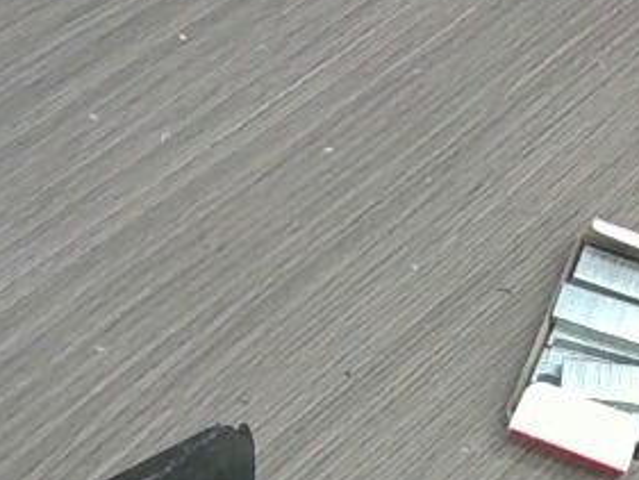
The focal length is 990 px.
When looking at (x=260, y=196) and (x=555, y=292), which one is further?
(x=260, y=196)

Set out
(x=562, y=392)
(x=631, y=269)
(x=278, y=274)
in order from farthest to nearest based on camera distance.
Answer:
(x=278, y=274)
(x=631, y=269)
(x=562, y=392)

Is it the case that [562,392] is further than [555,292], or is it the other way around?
[555,292]

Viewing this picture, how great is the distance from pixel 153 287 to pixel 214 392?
41mm

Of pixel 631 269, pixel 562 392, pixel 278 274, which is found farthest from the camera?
pixel 278 274

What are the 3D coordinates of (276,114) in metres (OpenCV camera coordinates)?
(-0.012, -0.042, 0.350)

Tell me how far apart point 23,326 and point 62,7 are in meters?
0.124

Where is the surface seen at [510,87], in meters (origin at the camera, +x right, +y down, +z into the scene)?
(0.068, -0.054, 0.347)

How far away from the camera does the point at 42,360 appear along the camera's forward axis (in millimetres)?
312

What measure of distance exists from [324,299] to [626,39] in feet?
0.490

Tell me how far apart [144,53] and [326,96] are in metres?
0.065

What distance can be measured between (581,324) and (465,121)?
0.297 ft

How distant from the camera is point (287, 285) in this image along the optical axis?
31.6 cm

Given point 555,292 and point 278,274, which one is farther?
point 278,274

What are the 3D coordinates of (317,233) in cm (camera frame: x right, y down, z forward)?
(0.1, -0.2, 32.5)

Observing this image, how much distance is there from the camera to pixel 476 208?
12.72 inches

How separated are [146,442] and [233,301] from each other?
0.050 metres

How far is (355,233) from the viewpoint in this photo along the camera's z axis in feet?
1.060

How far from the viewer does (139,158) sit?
347mm

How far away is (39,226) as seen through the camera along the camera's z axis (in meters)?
0.337

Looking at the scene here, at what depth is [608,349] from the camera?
0.281 meters

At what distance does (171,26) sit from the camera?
374 millimetres

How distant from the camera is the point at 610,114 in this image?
0.337m
